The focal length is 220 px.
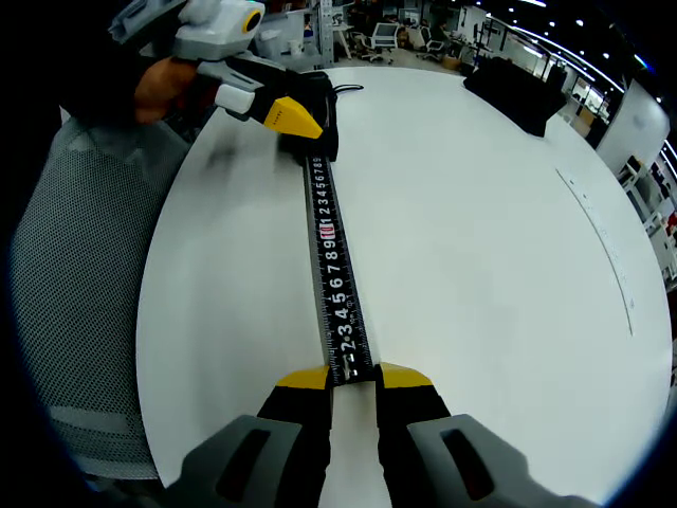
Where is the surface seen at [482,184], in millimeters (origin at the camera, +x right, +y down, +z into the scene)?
(145, -81, 198)

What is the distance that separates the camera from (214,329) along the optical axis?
0.14 meters

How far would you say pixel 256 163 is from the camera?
21.7cm

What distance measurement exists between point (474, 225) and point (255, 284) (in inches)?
7.28

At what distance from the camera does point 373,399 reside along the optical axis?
11.5 centimetres

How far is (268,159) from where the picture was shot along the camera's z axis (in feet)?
0.72

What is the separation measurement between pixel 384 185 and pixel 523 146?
295 millimetres

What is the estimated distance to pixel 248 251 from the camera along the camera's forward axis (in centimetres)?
16.4

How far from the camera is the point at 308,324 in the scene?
138 mm

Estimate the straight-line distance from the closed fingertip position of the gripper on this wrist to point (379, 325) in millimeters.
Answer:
29

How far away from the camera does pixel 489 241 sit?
165mm

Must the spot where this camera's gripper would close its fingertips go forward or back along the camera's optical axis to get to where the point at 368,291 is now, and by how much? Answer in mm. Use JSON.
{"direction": "forward", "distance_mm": 22}

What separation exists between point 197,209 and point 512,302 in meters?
0.30

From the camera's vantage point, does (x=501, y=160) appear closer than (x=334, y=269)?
No

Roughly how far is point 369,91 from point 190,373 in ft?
1.49

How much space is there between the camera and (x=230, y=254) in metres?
0.16

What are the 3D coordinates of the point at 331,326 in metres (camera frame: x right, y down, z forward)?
(-0.009, 0.036, 0.120)

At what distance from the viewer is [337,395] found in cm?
11.7

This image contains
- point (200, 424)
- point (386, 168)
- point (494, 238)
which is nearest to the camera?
point (200, 424)

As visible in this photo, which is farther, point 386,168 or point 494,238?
point 386,168

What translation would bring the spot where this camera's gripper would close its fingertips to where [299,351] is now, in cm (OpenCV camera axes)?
(-3.4, -0.4, 0.5)

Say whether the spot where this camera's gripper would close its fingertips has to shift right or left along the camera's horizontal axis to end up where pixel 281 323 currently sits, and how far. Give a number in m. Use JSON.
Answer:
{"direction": "left", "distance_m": 0.047}

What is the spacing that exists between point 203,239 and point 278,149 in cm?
13.2

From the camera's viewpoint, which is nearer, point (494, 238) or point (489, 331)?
point (489, 331)

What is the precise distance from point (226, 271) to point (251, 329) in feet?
0.17

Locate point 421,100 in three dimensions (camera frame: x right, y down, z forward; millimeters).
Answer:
(129, -277, 300)

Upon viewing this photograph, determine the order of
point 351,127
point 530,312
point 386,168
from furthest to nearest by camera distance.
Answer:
point 351,127 → point 386,168 → point 530,312
